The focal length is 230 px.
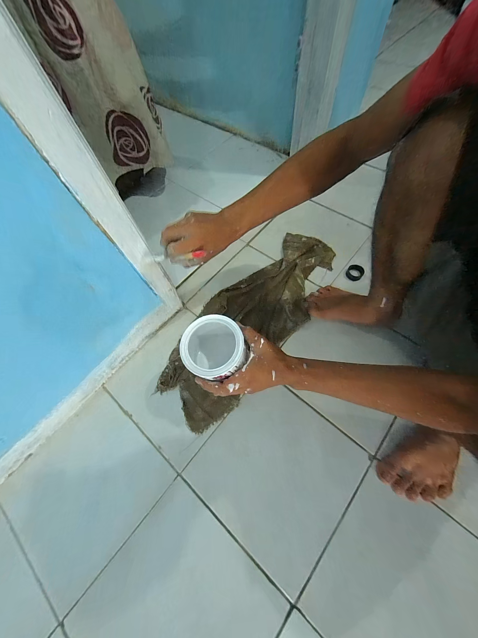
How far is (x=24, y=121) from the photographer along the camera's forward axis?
9.79 inches

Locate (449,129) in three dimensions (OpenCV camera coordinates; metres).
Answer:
(0.202, -0.182, 0.217)

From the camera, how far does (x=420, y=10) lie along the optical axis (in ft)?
4.755

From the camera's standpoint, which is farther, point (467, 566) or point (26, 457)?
point (26, 457)

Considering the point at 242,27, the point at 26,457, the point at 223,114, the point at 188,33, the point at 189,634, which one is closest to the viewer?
the point at 189,634

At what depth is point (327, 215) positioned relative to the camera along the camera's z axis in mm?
759

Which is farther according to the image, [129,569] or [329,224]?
[329,224]

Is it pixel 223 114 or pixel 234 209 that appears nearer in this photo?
pixel 234 209

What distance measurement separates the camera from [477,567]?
42.4cm

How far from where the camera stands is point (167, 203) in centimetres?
90.8

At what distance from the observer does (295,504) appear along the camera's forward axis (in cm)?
47.4

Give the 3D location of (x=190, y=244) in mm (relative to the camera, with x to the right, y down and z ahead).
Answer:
(-85, -129, 393)

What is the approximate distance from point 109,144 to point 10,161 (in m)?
0.601

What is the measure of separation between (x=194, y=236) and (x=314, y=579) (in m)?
0.666

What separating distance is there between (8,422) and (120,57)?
0.934 meters

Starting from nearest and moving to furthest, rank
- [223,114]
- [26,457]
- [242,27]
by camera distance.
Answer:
1. [26,457]
2. [242,27]
3. [223,114]

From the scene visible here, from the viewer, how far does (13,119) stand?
244 millimetres

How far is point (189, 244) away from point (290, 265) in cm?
38.9

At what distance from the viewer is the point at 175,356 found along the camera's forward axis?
60.9 cm

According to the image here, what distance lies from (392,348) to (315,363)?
349 millimetres

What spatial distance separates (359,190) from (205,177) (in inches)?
23.10

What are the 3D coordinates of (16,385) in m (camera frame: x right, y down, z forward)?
(-0.443, 0.132, 0.450)

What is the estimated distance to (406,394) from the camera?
1.077 feet
